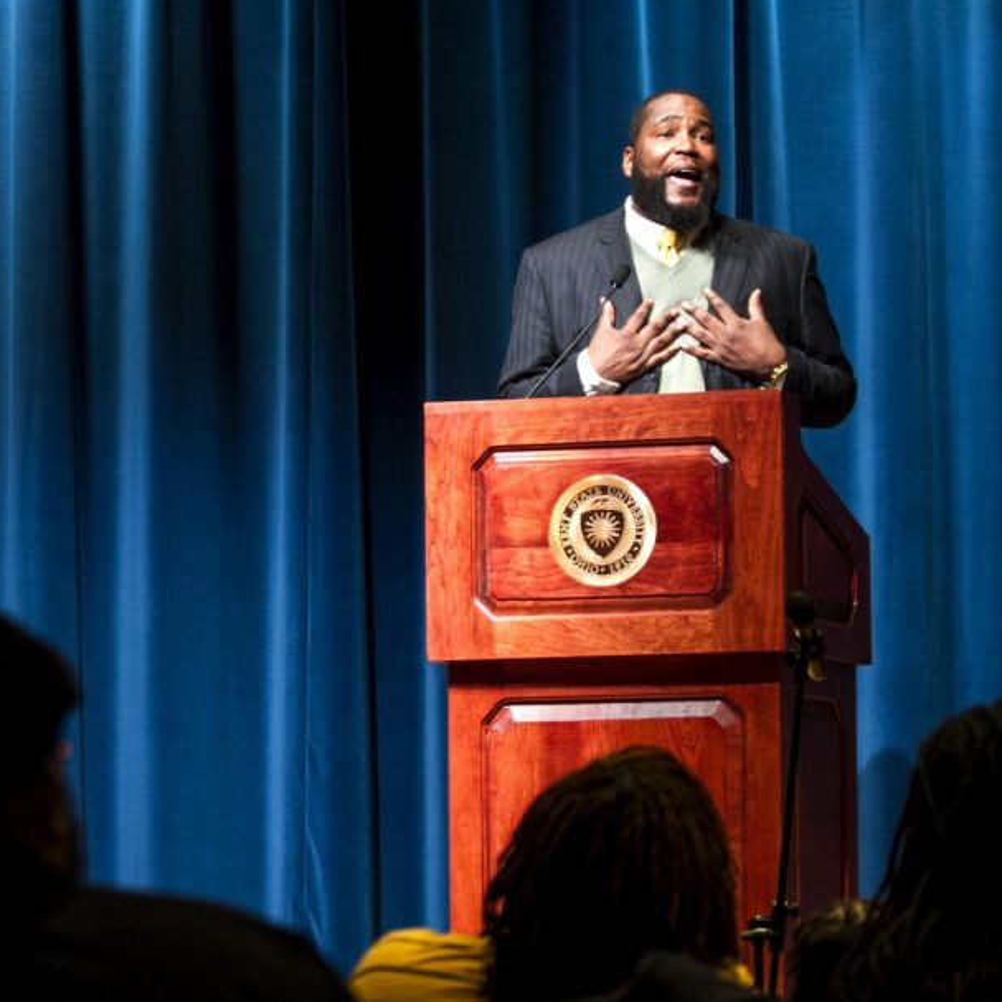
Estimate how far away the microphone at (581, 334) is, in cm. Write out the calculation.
Edge pixels: (630, 268), (532, 398)
True size across the line of sight: about 29.8 cm
Apparent size = sqrt((630 - 532)^2 + (398 - 268)^2) = 163 px
Focal length: about 4140 px
Distance = focal length * true size / apparent size = 4140 * 29.8 / 163 = 756.9 cm
